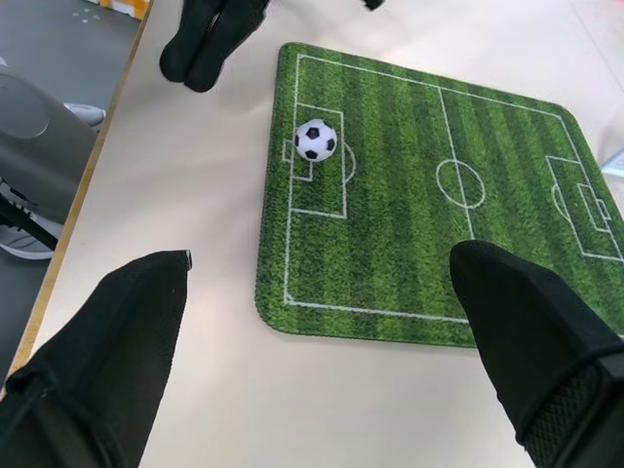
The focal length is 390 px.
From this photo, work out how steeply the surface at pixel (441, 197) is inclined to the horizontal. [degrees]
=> 0
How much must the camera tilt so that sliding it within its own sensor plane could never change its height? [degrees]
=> 32
